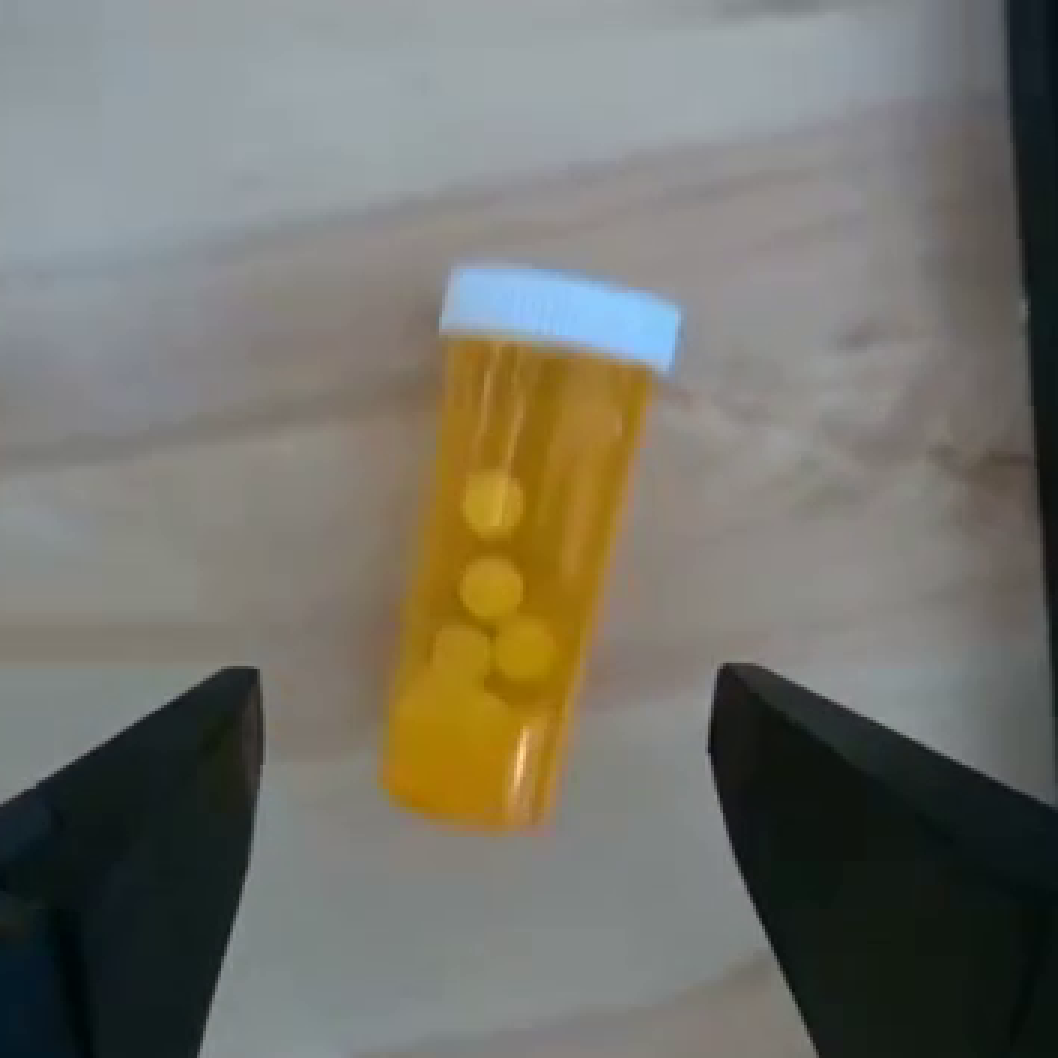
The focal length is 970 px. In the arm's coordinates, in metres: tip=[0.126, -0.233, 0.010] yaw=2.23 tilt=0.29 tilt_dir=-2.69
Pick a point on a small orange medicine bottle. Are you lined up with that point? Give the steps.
Small orange medicine bottle: at (506, 584)
Going straight down, the gripper lands at: (486, 690)
Gap right in the image ~ 0.003 m
Gap up in the image ~ 0.013 m
Image right, in the arm's axes = (cos(yaw), sin(yaw)) = (cos(2.23), sin(2.23)) = (-0.612, 0.790)
Image up, in the arm's axes = (-sin(yaw), cos(yaw)) = (-0.790, -0.612)
Move = gap right * image right + gap up * image up = 0.003 * (-0.612, 0.790) + 0.013 * (-0.790, -0.612) = (-0.012, -0.006) m
New position = tip + move = (0.126, -0.233) + (-0.012, -0.006) = (0.114, -0.239) m
Length of the move = sqrt((-0.012)**2 + (-0.006)**2) = 0.013 m
Lined up (within 0.02 m)? 0.013 < 0.02, so yes
